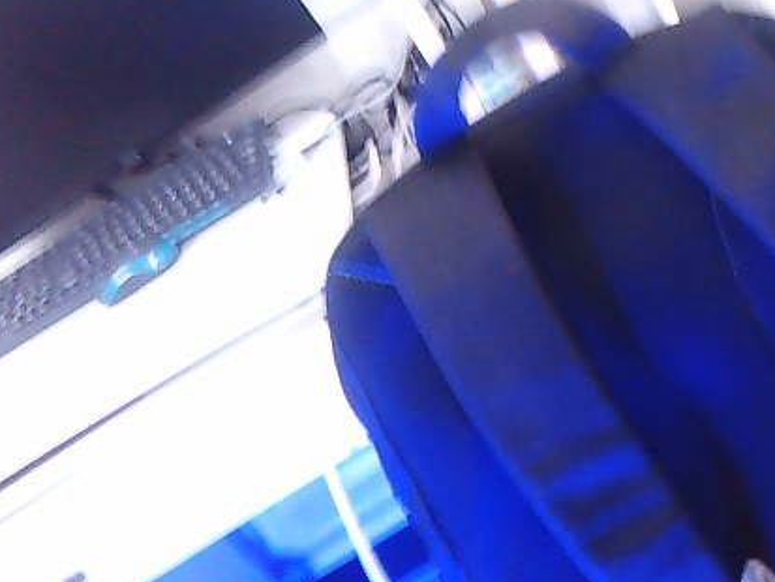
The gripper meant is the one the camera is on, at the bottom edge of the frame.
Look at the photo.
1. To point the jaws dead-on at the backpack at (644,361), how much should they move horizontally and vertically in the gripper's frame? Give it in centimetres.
7.1 cm right / 18.1 cm down
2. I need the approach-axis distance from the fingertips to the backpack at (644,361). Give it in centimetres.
26.0 cm
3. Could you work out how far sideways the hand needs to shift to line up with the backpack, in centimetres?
7.1 cm right
